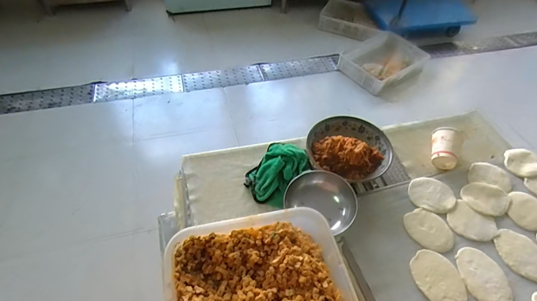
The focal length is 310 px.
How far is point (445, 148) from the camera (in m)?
0.748
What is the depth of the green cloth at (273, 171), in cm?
72.5
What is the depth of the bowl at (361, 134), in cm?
75.8
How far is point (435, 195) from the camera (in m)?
0.720
